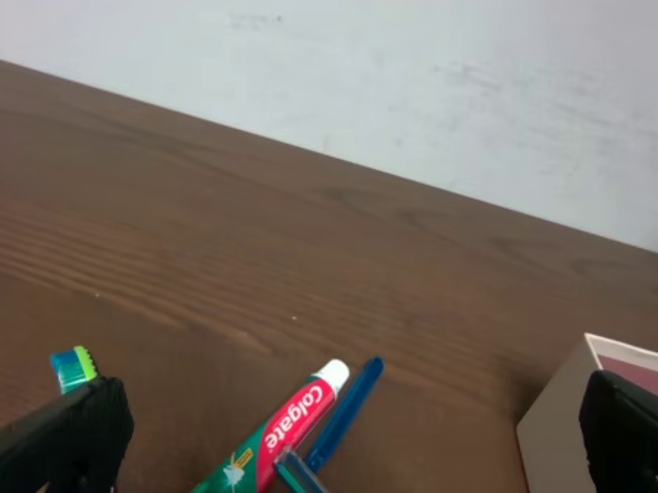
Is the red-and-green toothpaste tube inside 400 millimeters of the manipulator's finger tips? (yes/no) Yes
